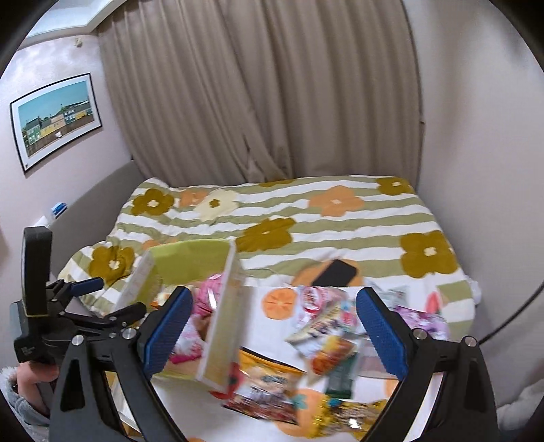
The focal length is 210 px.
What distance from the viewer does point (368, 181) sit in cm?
118.0

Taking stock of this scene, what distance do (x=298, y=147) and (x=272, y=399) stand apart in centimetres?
141.8

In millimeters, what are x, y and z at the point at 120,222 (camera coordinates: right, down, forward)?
(-978, -56, 1089)

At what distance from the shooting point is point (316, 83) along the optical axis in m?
1.010

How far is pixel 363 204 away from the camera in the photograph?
100.8 centimetres

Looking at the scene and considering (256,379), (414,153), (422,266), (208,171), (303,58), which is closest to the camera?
(256,379)

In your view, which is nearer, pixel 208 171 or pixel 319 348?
pixel 319 348

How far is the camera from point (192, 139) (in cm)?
139.8

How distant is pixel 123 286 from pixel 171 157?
44.34 inches

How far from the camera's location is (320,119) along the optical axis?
118.5 centimetres

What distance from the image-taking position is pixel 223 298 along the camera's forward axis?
0.342 meters

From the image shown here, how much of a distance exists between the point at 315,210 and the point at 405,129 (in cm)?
91.5

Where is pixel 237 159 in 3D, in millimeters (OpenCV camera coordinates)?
(-240, -505, 1389)

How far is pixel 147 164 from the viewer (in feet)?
4.903

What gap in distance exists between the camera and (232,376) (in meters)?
0.301

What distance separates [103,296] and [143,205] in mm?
689

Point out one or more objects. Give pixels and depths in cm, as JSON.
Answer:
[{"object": "box", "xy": [221, 316], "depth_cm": 32.7}]

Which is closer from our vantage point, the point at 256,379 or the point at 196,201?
the point at 256,379
